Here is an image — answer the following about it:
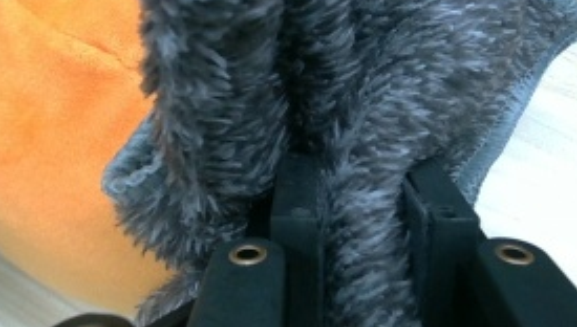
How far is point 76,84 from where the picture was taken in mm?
119

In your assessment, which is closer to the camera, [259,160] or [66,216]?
[259,160]

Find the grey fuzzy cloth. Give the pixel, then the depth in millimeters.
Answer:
[364, 36], 92 millimeters

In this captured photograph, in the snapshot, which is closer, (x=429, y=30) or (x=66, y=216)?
(x=429, y=30)

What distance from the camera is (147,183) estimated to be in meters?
0.084

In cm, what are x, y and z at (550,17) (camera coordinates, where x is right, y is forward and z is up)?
(7.3, 12.1, 4.1)

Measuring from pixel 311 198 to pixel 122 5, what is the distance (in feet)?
0.256

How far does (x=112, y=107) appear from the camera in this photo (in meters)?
0.117

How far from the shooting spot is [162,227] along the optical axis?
8.8cm

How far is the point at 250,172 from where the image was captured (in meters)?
0.086

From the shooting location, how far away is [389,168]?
87 mm

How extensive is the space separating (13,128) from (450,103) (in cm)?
10.8

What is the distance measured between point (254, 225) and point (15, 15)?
90mm

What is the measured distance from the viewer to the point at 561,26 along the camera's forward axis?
124 mm

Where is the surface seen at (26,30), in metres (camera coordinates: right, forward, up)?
(-0.068, 0.122, 0.035)

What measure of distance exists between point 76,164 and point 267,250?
70mm

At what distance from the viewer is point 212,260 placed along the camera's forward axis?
70 mm

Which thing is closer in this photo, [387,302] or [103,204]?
[387,302]
